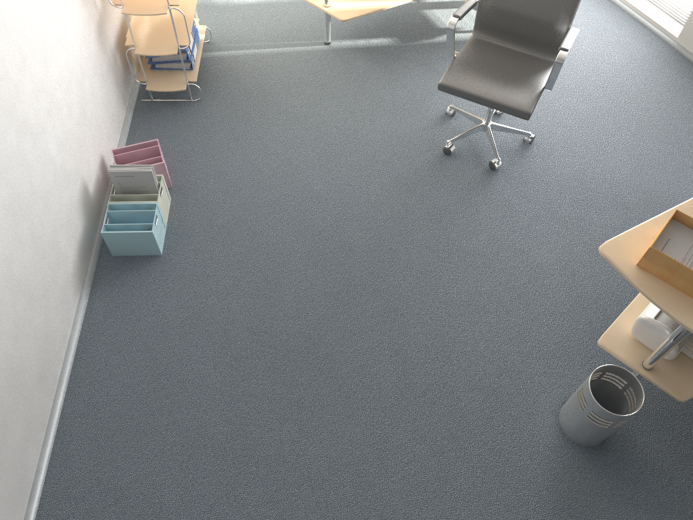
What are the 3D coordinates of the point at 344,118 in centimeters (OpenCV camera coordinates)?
(-1, -85, 362)

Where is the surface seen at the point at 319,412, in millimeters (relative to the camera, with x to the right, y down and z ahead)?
(-115, 658, 2587)

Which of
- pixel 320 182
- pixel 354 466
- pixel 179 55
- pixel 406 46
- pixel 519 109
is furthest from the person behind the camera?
pixel 406 46

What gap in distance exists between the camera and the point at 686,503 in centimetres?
241

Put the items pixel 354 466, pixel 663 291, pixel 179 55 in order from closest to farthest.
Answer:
pixel 663 291 < pixel 354 466 < pixel 179 55

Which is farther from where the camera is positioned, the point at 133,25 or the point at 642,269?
the point at 133,25

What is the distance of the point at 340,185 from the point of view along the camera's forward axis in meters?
3.32

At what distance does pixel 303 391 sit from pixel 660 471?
153 cm

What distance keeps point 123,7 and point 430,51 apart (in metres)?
1.93

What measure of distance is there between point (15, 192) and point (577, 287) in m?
2.53

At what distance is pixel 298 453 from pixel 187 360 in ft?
2.19

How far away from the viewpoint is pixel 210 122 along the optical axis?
11.7 ft

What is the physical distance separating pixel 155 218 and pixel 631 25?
3.52 m

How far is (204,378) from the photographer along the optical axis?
2.66 meters

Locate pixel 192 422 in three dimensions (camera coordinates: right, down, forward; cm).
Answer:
(-65, 69, 255)

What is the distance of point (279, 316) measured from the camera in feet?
9.35

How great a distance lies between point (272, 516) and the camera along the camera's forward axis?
7.70 ft

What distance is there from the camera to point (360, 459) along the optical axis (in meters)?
2.48

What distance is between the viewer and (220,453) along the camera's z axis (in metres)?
2.48

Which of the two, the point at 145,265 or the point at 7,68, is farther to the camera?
the point at 145,265

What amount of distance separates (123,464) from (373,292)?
133cm

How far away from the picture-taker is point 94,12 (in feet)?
10.1

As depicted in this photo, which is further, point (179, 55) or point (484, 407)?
point (179, 55)
